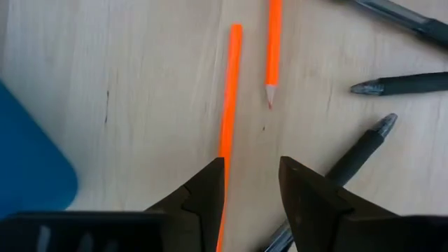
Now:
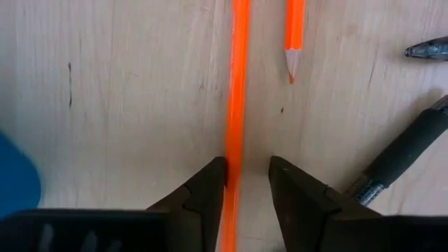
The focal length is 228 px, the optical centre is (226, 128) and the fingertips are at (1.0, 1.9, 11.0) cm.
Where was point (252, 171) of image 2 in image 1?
[239, 177]
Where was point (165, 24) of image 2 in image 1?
[179, 66]
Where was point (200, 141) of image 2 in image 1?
[201, 151]
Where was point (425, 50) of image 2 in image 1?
[363, 89]
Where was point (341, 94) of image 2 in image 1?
[307, 117]
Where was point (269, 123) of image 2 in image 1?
[254, 138]
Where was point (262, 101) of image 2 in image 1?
[248, 121]
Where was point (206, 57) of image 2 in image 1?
[208, 88]
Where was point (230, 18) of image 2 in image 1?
[226, 62]
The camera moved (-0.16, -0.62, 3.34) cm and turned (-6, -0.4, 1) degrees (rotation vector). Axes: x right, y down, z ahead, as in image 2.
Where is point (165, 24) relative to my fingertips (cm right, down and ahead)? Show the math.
Match in image 1: (179, 66)
Lens distortion: small, but the shift is too small to rely on once the turn is undone
Depth by eye ≈ 9.4 cm
Right of the camera = (x - centre x) · depth / focal length = (165 - 226) · 9.4 / 228 = -2.5 cm
Down from the camera = (y - centre y) · depth / focal length = (24 - 128) · 9.4 / 228 = -4.3 cm
Offset = (right, down, depth) - fingertips = (-2.5, -4.3, 9.4) - (1.0, 1.9, 11.0) = (-3.5, -6.2, -1.6) cm
Between the fingers? no
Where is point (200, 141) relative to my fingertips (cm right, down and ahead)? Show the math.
Match in image 1: (201, 151)
Lens distortion: small
Corrected for the turn = (201, 151) rotated by (6, 0.4, -1) degrees = (203, 127)
Disparity in y = 127 - 141 = -14 px
Pixels from centre = 127 - 128 = -1 px
Depth = (focal length · move down - pixels from centre · move ahead) / disparity = (228 · (-0.62) - (-1) · 3.34) / (-14) = (-141.36 - (-3.34)) / (-14) = -138.02 / (-14) = 9.9 cm
Right of the camera = (x - centre x) · depth / focal length = (200 - 226) · 9.9 / 228 = -1.1 cm
Down from the camera = (y - centre y) · depth / focal length = (141 - 128) · 9.9 / 228 = 0.6 cm
Offset = (right, down, depth) - fingertips = (-1.1, 0.6, 9.9) - (1.0, 1.9, 11.0) = (-2.1, -1.3, -1.1) cm
Between the fingers? maybe
